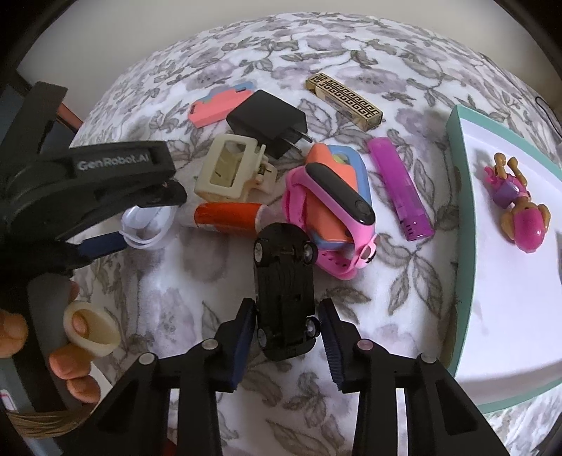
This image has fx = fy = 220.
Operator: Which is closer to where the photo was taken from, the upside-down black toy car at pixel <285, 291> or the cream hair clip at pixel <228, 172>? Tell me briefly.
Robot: I'd say the upside-down black toy car.
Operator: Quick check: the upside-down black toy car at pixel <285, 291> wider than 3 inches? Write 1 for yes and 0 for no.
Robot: 0
